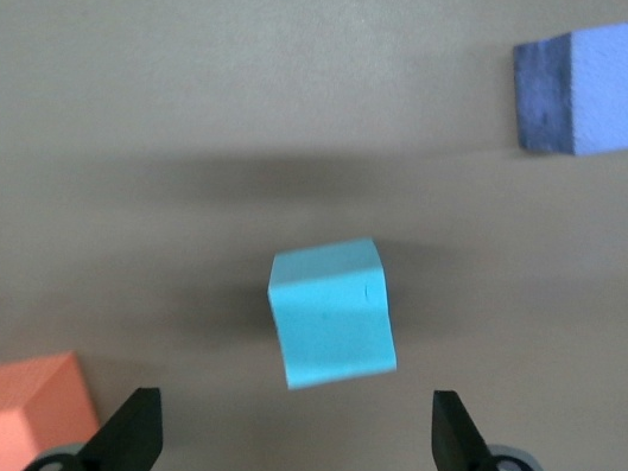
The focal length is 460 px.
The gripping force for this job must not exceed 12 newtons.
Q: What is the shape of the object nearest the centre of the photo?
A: The object nearest the centre is shaped like a cube.
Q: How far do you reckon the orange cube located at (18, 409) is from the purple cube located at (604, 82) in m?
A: 0.346 metres.
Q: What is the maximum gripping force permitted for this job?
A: 12 newtons
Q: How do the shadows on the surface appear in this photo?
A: The shadows on the surface are soft and blurred at their edges.
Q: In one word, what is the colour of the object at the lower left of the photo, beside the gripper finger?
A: Orange
